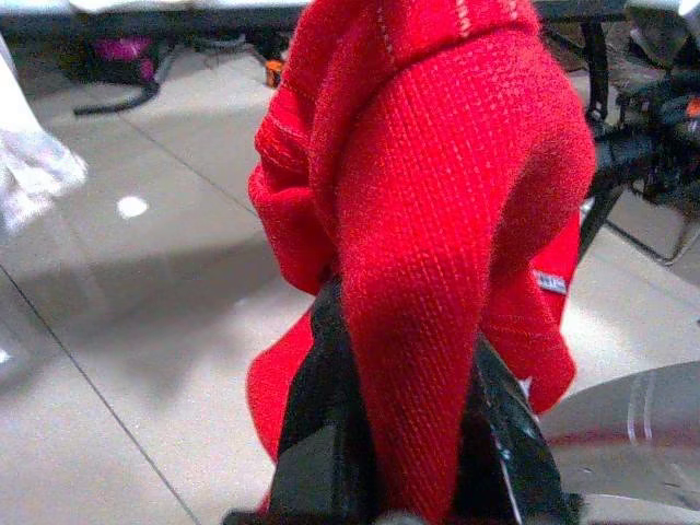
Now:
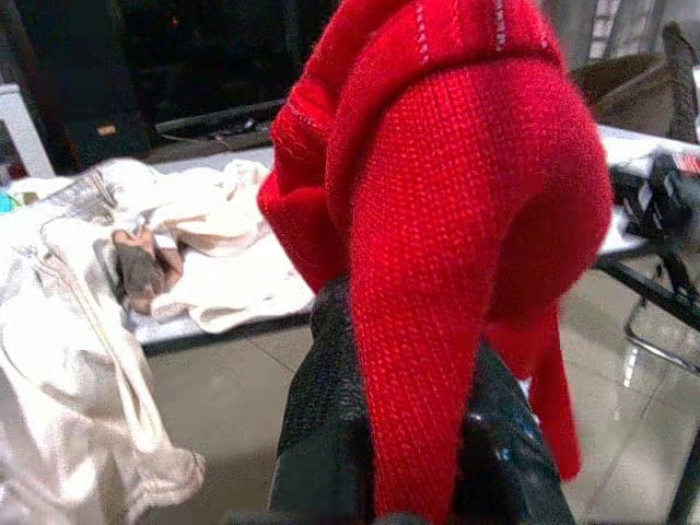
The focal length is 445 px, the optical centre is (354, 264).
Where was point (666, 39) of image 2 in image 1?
out of view
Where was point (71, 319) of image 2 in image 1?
out of view
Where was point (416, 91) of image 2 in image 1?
moved
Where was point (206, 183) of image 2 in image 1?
out of view
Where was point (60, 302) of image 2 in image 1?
out of view
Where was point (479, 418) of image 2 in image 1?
on the gripper
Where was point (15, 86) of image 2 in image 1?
out of view
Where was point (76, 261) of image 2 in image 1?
out of view
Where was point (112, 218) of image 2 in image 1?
out of view
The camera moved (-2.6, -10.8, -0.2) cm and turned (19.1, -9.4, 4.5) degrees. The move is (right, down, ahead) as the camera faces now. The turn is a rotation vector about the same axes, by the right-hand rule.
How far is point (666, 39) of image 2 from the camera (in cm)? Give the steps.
In image 1: out of view, so can't triangulate
Depth ≈ 96.7 cm
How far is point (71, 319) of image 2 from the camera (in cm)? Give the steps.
In image 1: out of view, so can't triangulate
Depth ≈ 36.4 cm
